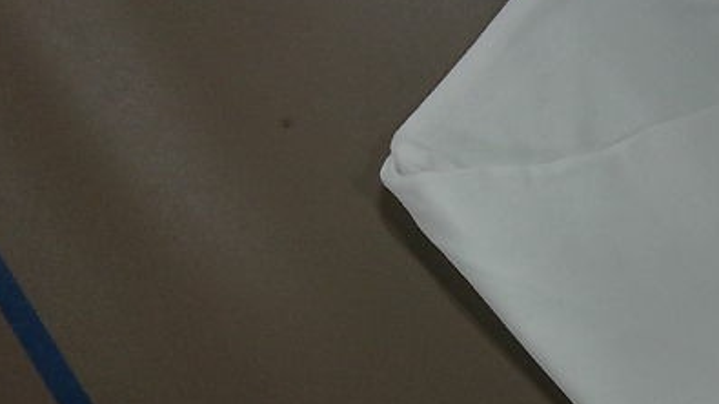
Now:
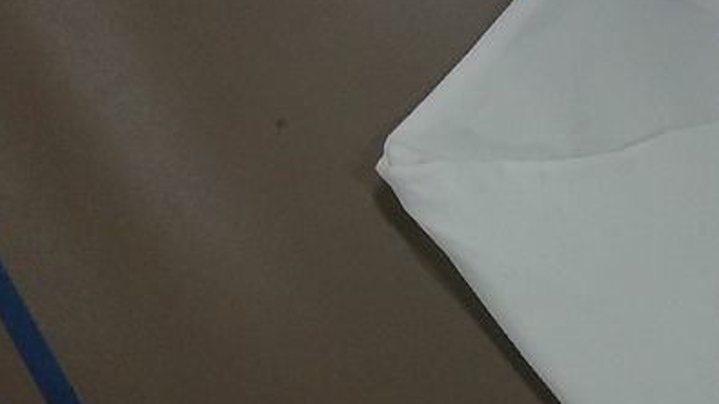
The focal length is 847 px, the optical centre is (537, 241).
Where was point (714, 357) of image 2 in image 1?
out of view
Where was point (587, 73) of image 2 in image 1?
[593, 62]
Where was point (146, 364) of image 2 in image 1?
[161, 370]
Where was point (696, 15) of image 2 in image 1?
out of view
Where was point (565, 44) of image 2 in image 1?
[570, 33]
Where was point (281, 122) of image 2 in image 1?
[287, 122]
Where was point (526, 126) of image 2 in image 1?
[534, 117]
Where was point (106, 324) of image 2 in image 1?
[119, 331]
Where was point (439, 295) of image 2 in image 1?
[452, 290]
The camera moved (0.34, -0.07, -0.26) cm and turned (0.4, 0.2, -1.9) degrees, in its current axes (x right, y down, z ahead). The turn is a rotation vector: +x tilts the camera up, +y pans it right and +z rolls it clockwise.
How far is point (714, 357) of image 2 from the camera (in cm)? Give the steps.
Same point in image 1: out of view, so can't triangulate
Depth: about 34.3 cm
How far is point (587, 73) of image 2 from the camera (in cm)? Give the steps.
Same point in image 1: (593, 62)
Lens distortion: small
Without the rotation = (593, 62) rotated by (-0.4, -0.2, 1.9) degrees = (596, 70)
Disparity in x = 596 - 587 = 9 px, too small to triangulate
Depth: about 37.2 cm
